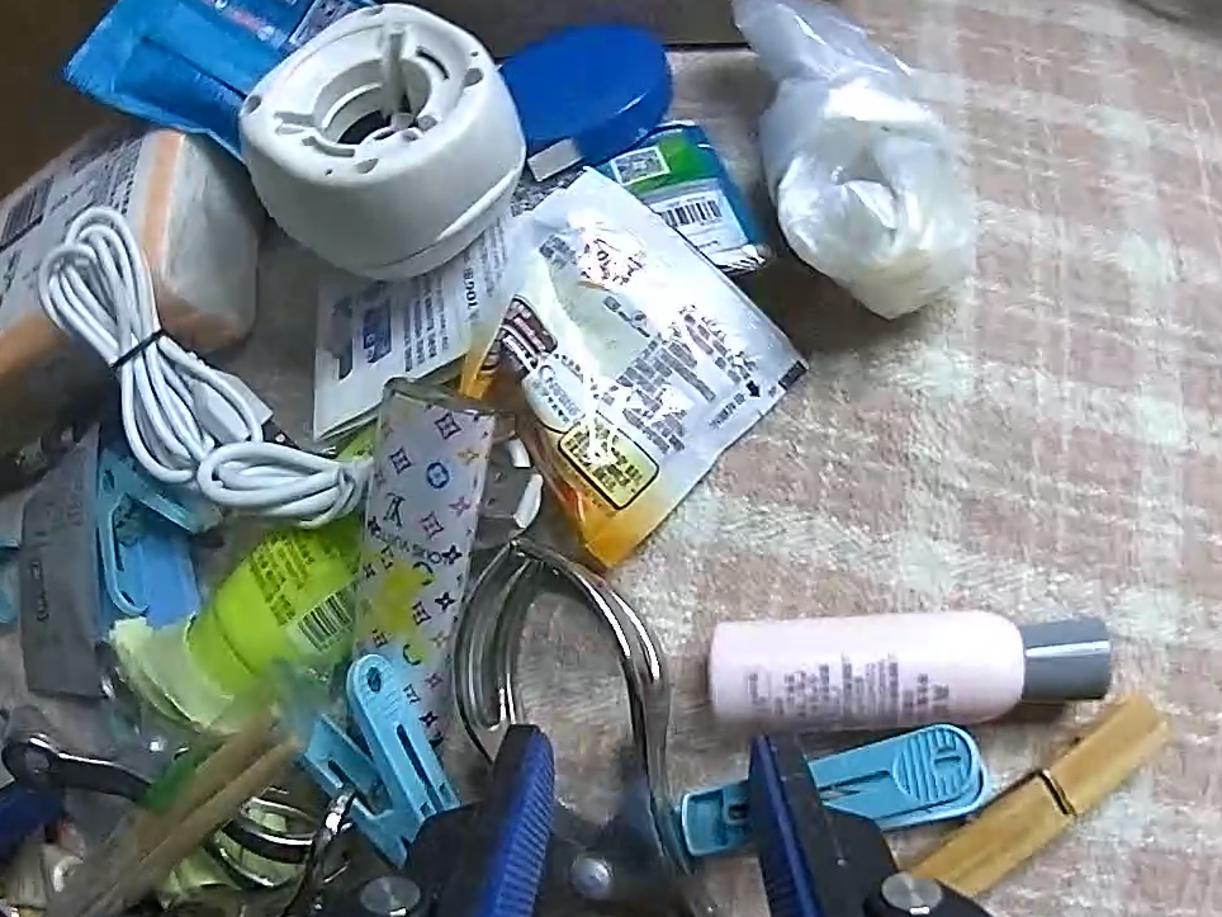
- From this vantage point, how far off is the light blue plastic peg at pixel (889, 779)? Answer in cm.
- 12.0cm.
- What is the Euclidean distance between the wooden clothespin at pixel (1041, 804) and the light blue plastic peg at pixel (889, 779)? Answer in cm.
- Just about 2.8cm.
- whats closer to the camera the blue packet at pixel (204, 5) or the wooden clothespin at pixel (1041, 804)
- That's the wooden clothespin.
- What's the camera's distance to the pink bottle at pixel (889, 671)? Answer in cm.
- It's 11.7cm away.
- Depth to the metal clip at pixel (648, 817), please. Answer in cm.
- It's roughly 14.1cm from the lens.
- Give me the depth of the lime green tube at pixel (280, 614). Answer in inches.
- That's 5.8in.
